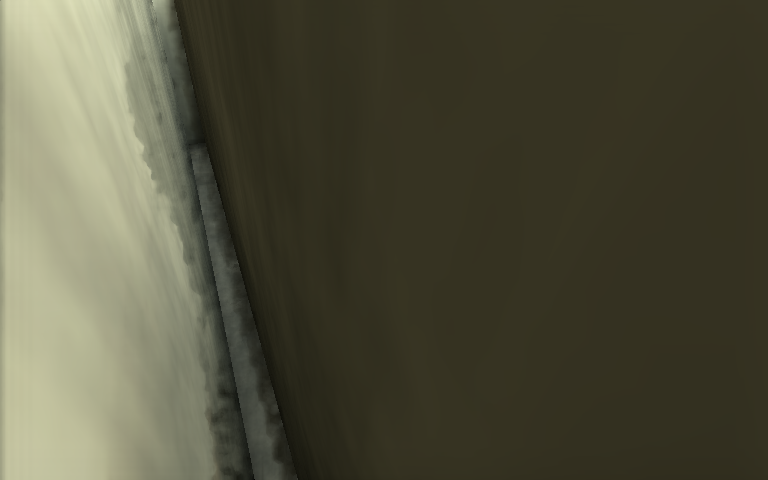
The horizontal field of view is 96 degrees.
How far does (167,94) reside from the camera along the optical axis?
1.11 m

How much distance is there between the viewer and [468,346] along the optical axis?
0.287ft

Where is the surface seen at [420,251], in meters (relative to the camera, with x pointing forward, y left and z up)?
(0.099, -0.010, -0.003)

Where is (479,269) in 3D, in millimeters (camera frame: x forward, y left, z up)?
(77, -21, -7)

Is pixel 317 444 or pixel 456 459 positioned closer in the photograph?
pixel 456 459

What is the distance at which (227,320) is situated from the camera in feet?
4.16

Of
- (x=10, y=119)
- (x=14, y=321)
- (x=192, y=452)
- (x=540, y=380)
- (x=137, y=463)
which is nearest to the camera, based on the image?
(x=540, y=380)

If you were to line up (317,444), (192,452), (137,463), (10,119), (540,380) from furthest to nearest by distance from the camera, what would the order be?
1. (317,444)
2. (192,452)
3. (137,463)
4. (10,119)
5. (540,380)

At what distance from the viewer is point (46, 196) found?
0.12 m

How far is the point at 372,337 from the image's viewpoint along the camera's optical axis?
151mm

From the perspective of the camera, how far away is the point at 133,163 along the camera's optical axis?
291 mm

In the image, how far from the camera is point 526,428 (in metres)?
0.07

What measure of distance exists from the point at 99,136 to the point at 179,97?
230.4cm

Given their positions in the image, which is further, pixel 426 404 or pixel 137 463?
pixel 137 463

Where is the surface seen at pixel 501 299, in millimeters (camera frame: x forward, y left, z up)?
(73, -25, -12)

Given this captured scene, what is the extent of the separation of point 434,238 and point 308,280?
0.566ft

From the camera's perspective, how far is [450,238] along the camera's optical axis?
0.277 ft

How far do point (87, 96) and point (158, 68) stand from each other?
956 millimetres

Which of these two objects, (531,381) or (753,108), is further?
(531,381)

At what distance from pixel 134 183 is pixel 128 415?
0.640ft

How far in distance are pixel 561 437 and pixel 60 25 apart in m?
0.28

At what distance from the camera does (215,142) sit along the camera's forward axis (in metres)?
1.05

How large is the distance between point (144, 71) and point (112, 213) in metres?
0.50
